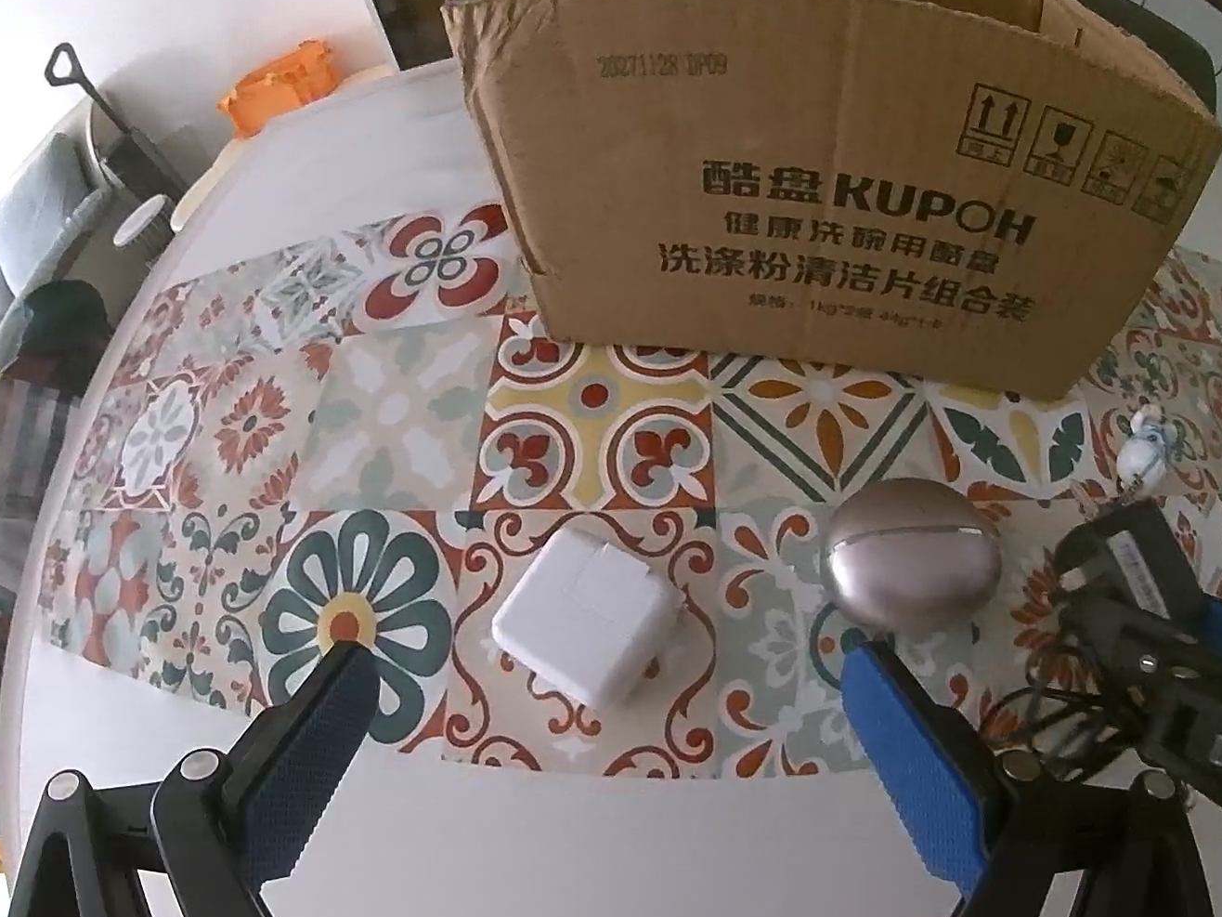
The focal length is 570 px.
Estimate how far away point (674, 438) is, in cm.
21.5
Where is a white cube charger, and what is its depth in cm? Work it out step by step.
Location: (588, 614)
Endpoints: (525, 572), (650, 660)
Size in pixels = √((650 − 525)² + (660 − 572)²) = 153 px
Real size ≈ 4.5 cm
Distance from the camera = focal length × real size ÷ size in pixels = 570 × 4.5 ÷ 153 = 16.8 cm
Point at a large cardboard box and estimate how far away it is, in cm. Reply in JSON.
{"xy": [779, 140], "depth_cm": 12.8}
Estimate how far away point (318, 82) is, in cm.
103.3
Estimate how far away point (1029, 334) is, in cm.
16.4
